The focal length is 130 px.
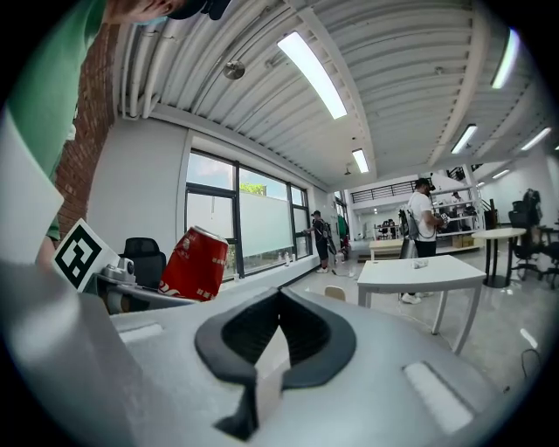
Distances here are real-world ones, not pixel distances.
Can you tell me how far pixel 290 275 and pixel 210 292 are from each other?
283.6cm

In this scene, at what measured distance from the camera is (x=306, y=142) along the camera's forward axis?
2374 millimetres

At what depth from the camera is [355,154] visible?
2.19 m

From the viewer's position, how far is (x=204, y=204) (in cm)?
186.2

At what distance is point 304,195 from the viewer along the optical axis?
4.25 meters

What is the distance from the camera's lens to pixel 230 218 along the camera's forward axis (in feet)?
7.17

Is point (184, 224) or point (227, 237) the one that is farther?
point (227, 237)

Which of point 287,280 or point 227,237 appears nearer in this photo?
point 227,237

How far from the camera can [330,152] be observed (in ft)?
8.89

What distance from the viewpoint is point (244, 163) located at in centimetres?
244.9

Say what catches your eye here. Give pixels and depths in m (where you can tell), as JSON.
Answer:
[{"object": "can", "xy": [195, 264], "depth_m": 0.140}, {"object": "table", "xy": [419, 273]}]

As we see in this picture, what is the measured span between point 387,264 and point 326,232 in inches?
92.75

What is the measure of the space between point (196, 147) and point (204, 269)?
93.75 inches

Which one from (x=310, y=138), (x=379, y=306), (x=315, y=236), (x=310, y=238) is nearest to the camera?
(x=379, y=306)

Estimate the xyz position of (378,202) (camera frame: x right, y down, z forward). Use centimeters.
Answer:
(371.8, -79.3, 432.4)

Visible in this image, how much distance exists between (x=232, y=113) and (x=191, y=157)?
3.065 ft

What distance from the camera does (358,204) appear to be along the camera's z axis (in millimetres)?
4882

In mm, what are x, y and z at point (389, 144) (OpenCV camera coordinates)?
(2433, -1787, 2202)
